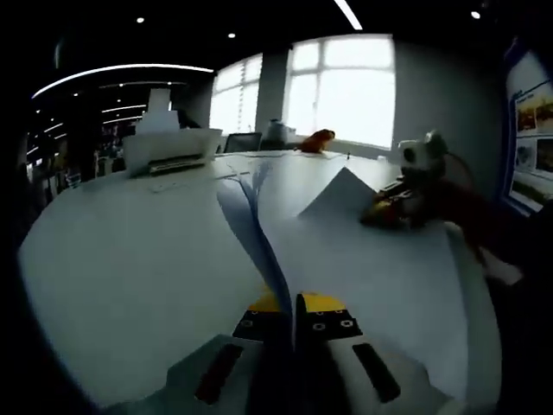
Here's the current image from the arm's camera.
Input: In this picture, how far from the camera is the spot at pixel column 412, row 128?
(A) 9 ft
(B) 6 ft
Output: B
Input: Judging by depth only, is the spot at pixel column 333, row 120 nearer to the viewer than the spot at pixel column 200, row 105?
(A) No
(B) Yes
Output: B
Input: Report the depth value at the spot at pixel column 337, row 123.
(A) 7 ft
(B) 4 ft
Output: A
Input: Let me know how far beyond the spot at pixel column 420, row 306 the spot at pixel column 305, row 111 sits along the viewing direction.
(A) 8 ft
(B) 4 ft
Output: A
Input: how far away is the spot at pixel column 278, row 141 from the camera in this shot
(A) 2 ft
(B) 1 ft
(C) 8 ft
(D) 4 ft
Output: C
